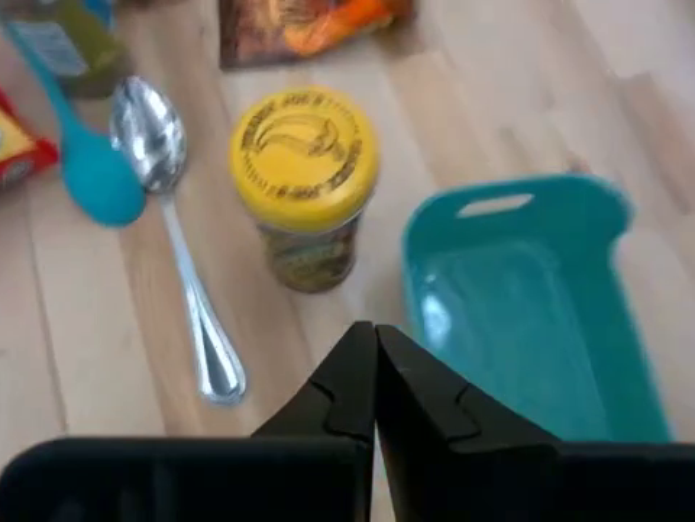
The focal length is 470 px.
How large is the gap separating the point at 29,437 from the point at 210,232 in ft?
0.435

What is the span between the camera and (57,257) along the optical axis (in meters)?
0.246

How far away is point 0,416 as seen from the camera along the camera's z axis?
223mm

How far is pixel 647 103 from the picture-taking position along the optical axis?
11.42 inches

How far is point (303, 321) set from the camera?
9.60 inches

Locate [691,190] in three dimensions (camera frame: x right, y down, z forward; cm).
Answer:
(19.7, -4.0, 27.6)

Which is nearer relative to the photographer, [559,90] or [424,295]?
[424,295]

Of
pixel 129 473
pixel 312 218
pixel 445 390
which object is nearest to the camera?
pixel 129 473

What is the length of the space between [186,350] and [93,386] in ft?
0.158

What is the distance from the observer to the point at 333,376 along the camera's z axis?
3.01 inches

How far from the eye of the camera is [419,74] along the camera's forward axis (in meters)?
0.288

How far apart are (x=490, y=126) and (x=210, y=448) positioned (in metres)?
0.279

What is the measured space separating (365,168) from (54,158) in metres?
0.186

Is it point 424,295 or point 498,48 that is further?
point 498,48

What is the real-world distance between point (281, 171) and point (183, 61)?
7.17 inches

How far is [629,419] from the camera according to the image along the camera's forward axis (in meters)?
0.221

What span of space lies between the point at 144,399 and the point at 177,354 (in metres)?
0.026

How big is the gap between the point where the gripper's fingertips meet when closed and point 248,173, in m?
0.072

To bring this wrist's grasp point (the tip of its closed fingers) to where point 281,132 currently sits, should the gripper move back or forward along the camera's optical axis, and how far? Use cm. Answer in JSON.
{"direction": "forward", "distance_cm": 4.2}

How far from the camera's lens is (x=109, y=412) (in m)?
0.226

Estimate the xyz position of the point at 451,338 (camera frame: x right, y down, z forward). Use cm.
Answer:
(5.3, 4.0, 24.4)

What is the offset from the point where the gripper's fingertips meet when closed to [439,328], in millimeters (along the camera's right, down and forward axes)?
(40, 16, 135)

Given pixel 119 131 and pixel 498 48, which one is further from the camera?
pixel 498 48

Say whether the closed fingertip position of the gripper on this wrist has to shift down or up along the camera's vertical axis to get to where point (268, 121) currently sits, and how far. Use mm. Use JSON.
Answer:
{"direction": "up", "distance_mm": 64}

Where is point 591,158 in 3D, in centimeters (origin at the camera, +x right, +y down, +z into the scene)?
(14.2, -5.9, 27.8)

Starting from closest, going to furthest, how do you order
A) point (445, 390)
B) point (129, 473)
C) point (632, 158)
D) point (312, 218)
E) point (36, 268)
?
point (129, 473) < point (445, 390) < point (312, 218) < point (36, 268) < point (632, 158)

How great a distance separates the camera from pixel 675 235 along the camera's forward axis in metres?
0.268
